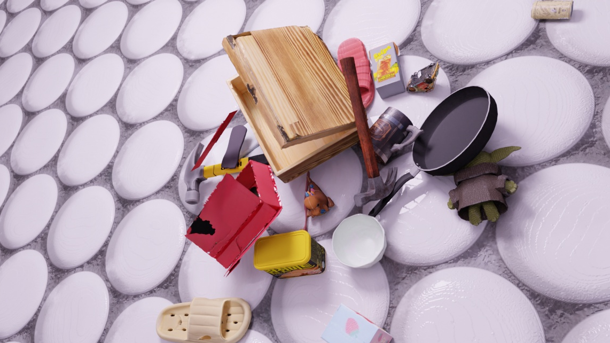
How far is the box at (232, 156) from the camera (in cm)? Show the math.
Edge pixels: (209, 167), (264, 154)
Physical size parallel to the image plane ~ 15.0 cm
Apparent size = sqrt((264 - 209)**2 + (167 - 154)**2) = 57 px
Focal length ~ 490 px
Distance = focal length * physical size / apparent size = 490 * 15.0 / 57 = 128.9 cm
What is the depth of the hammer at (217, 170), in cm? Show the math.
Edge pixels: (184, 201), (265, 156)
Physical size parallel to the image plane ~ 23.7 cm
Apparent size = sqrt((265 - 184)**2 + (201 - 156)**2) = 93 px
Distance = focal length * physical size / apparent size = 490 * 23.7 / 93 = 124.9 cm
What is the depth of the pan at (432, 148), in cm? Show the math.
Edge pixels: (467, 87), (374, 216)
Physical size parallel to the image plane ~ 33.3 cm
Apparent size = sqrt((467 - 374)**2 + (216 - 87)**2) = 159 px
Distance = focal length * physical size / apparent size = 490 * 33.3 / 159 = 102.6 cm
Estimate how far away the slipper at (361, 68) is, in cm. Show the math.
Edge pixels: (347, 39), (367, 108)
Physical size parallel to the image plane ~ 18.2 cm
Apparent size = sqrt((367 - 347)**2 + (108 - 39)**2) = 72 px
Distance = focal length * physical size / apparent size = 490 * 18.2 / 72 = 123.9 cm
